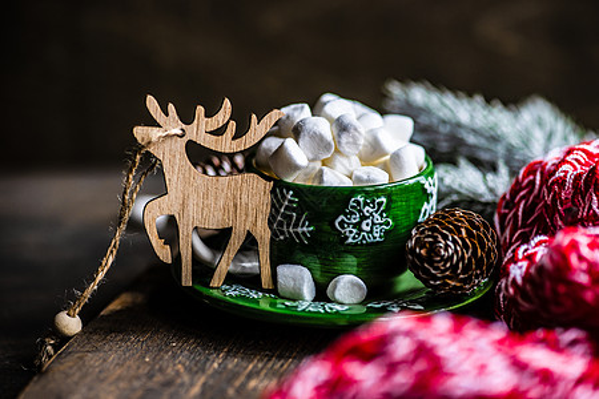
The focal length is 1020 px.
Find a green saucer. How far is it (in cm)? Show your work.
Position in the image: (329, 311)
Endpoints: (191, 293), (491, 285)
Span in the image = sqrt((491 - 191)^2 + (293 - 285)^2) = 300 px
Real span: about 13.9 cm
Distance = focal length * real span / span in the image = 1020 * 13.9 / 300 = 47.3 cm
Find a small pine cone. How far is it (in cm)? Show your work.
Position in the image: (453, 250)
Endpoints: (407, 262), (495, 240)
Span in the image = sqrt((495 - 407)^2 + (262 - 240)^2) = 91 px
Real span: about 4.1 cm
Distance = focal length * real span / span in the image = 1020 * 4.1 / 91 = 46.0 cm
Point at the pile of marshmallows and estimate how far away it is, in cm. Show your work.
Position in the image: (340, 145)
Endpoints: (261, 142), (423, 149)
Span in the image = sqrt((423 - 261)^2 + (149 - 142)^2) = 162 px
Real span: about 7.7 cm
Distance = focal length * real span / span in the image = 1020 * 7.7 / 162 = 48.5 cm
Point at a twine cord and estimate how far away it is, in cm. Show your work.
Position in the image: (109, 258)
Endpoints: (43, 370), (147, 149)
Span in the image = sqrt((147 - 43)^2 + (370 - 149)^2) = 244 px
Real span: about 11.2 cm
Distance = focal length * real span / span in the image = 1020 * 11.2 / 244 = 46.8 cm
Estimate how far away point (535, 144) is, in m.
0.581
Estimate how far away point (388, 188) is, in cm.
47.8
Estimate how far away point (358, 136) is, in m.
0.483
